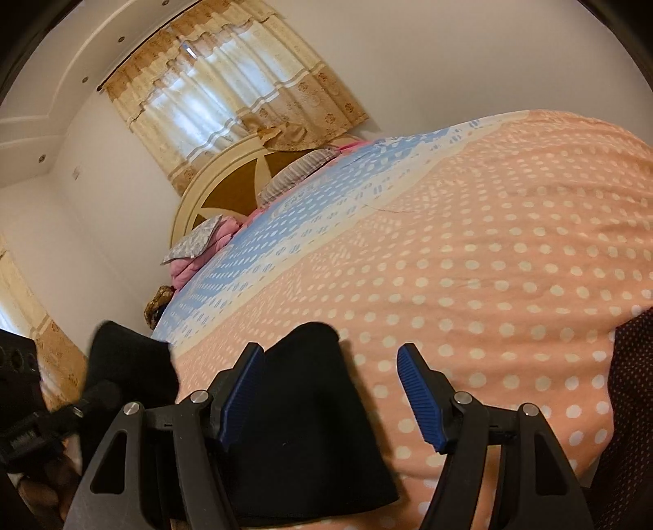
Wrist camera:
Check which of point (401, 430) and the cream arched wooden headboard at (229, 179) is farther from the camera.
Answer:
The cream arched wooden headboard at (229, 179)
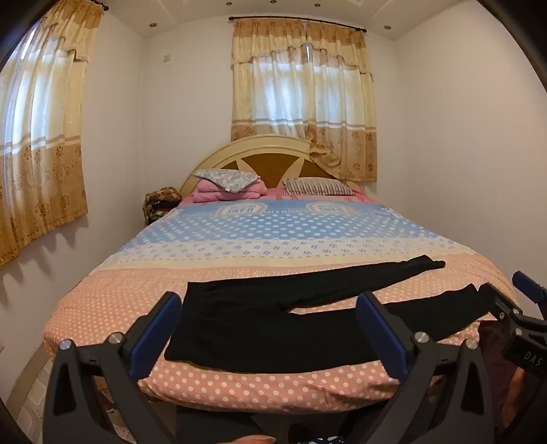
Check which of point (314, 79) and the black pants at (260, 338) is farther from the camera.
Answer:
Point (314, 79)
